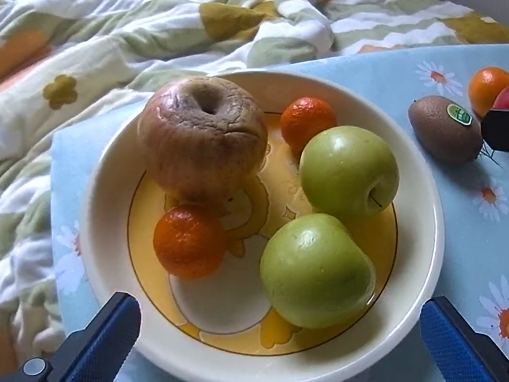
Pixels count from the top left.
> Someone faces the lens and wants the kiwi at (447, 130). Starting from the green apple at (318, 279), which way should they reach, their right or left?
Left.
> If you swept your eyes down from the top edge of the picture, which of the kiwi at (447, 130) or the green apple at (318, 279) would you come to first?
The kiwi.
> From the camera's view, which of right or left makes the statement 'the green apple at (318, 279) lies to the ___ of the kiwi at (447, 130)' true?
Left.
